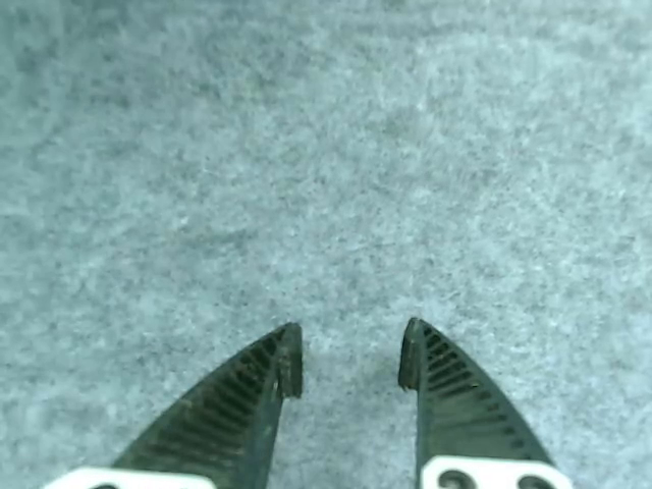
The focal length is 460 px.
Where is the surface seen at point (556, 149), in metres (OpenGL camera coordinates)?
(0.065, 0.029, -0.136)

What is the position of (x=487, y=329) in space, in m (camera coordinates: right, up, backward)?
(0.044, -0.025, -0.136)

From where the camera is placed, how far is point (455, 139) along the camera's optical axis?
0.13 metres

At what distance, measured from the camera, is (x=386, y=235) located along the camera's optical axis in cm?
13.1

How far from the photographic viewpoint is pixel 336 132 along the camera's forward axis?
12.9cm

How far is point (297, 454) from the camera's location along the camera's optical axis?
0.13 m

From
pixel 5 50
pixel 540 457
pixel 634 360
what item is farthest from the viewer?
pixel 634 360

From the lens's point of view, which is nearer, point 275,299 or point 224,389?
point 224,389

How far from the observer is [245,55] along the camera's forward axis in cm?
12.5

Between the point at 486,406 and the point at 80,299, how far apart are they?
0.340 ft

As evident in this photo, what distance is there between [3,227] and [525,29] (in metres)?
0.15

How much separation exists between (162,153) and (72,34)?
3.8cm

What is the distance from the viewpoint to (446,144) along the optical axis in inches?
5.22

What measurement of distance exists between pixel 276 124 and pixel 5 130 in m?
0.07

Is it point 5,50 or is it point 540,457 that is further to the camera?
point 5,50

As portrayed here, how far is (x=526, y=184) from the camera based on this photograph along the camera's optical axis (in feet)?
0.45

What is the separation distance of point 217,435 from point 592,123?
132mm

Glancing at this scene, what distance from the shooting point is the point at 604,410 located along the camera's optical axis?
140 millimetres

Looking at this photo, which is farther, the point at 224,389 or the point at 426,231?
the point at 426,231

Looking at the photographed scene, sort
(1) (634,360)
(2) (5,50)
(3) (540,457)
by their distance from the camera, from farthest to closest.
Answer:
(1) (634,360)
(2) (5,50)
(3) (540,457)

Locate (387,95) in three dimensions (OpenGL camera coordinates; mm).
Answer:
(14, 43, -130)

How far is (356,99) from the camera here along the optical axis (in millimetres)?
129

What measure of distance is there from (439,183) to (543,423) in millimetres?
78
